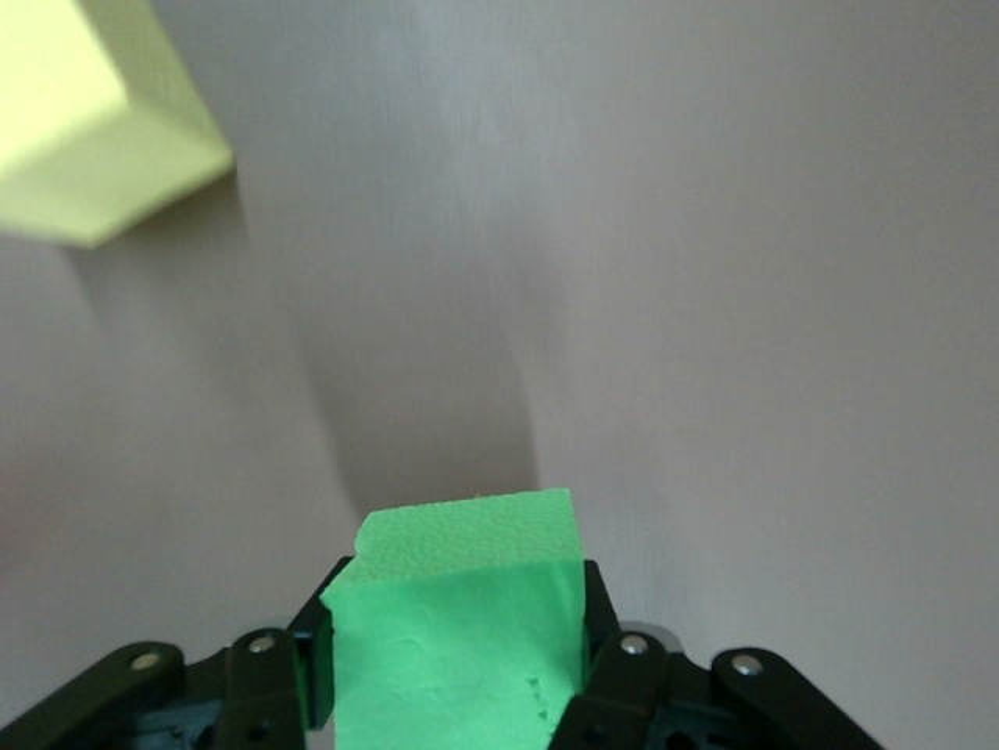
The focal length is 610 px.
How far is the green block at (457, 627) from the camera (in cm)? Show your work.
True span ≈ 5.2 cm
Opposite edges: (334, 640), (582, 615)
Span in the image = √((582 − 334)² + (640 − 615)²) = 249 px
Distance = focal length × true span ÷ span in the image = 610 × 5.2 ÷ 249 = 12.7 cm
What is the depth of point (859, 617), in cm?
23.7
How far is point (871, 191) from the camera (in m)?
0.22
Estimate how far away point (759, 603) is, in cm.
23.5
